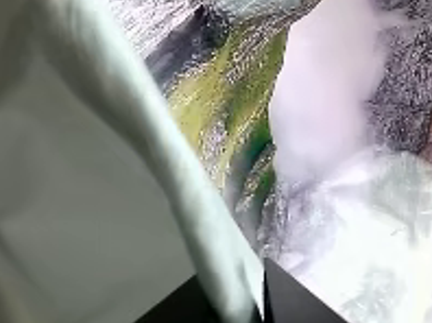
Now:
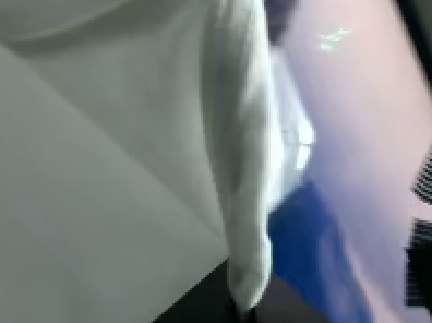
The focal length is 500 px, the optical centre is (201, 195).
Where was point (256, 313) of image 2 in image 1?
on the gripper
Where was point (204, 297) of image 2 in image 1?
on the gripper
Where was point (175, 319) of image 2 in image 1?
on the gripper
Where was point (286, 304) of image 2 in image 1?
on the gripper
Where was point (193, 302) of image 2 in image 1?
on the gripper
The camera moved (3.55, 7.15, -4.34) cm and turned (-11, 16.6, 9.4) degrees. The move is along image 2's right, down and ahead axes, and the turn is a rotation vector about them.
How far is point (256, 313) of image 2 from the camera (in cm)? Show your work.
Same point in image 1: it moves with the camera, so can't triangulate
Depth: about 12.4 cm
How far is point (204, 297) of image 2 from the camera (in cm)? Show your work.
Same point in image 1: it moves with the camera, so can't triangulate
Depth: about 12.8 cm
